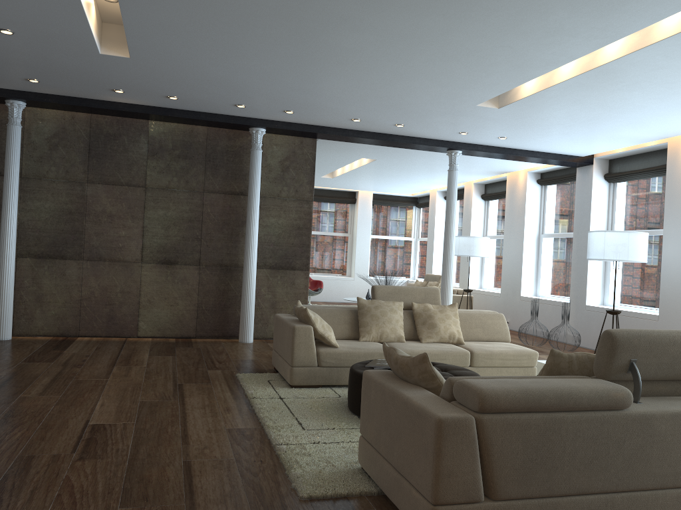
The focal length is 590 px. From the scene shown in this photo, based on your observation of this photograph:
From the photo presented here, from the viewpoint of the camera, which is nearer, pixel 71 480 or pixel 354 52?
pixel 71 480

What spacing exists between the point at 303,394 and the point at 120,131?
15.3ft

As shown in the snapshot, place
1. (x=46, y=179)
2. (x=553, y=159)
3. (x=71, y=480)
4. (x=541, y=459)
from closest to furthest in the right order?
1. (x=541, y=459)
2. (x=71, y=480)
3. (x=46, y=179)
4. (x=553, y=159)

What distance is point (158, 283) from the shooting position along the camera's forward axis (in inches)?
311

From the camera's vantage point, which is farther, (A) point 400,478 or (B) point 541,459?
(A) point 400,478

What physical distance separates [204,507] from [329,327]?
9.37ft

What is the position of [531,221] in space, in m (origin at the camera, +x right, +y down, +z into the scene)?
(3.57, -0.63, 11.04)

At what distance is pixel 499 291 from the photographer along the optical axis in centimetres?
1233

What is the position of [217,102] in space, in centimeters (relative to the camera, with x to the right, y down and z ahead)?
(-148, -183, 708)

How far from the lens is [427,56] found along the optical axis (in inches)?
201

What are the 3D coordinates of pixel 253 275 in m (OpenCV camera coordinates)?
(-1.17, 0.27, 7.95)

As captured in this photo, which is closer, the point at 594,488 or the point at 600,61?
the point at 594,488

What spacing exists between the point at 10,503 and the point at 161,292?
5.27 meters

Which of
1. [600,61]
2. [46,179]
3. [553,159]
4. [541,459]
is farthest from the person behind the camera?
[553,159]

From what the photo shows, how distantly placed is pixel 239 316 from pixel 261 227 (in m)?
1.28

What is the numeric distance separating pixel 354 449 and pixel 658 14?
356 cm

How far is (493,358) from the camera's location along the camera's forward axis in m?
5.84

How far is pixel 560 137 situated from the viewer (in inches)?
312

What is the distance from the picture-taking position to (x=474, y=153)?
886 cm

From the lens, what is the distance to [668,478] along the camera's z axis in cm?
279

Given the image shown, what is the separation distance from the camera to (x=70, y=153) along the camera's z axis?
7.57 metres

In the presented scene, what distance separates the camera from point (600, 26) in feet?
14.0

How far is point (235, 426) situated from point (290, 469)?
0.94 metres
